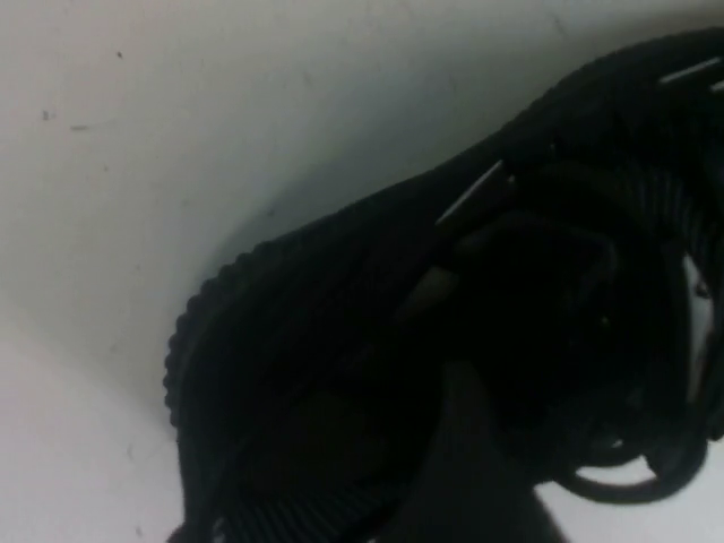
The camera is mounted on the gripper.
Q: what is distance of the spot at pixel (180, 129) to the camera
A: 229 millimetres
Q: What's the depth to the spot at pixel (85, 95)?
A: 226 millimetres
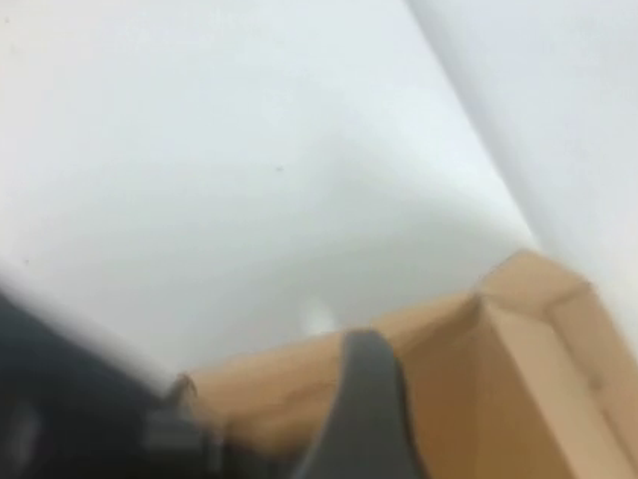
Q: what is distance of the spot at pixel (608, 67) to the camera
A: 728 millimetres
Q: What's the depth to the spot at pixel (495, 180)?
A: 831 millimetres
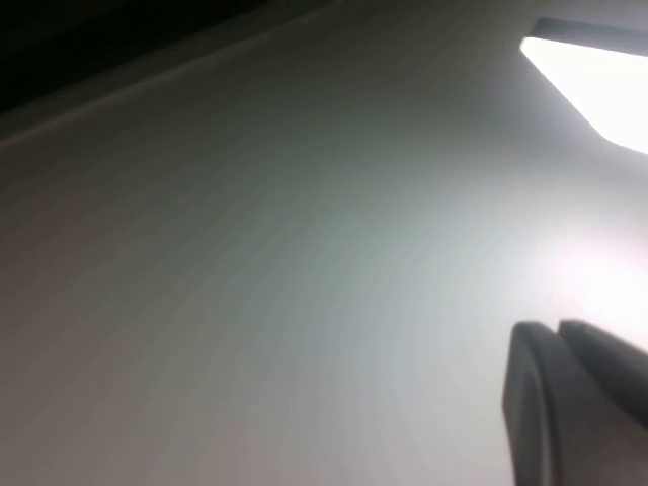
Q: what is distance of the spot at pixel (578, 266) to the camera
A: 834 millimetres
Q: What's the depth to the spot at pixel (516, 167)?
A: 892 millimetres
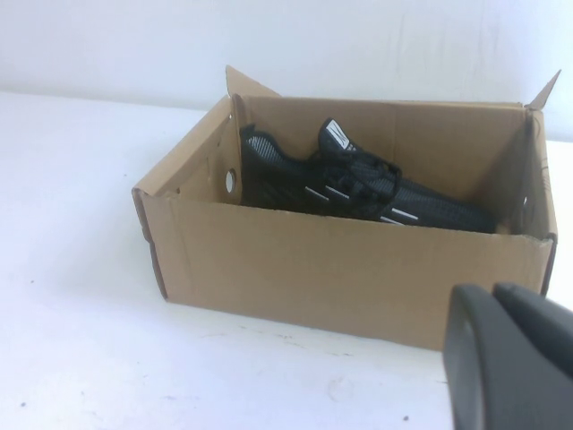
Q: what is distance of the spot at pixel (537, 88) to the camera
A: 687 millimetres
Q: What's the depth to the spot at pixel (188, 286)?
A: 489 millimetres
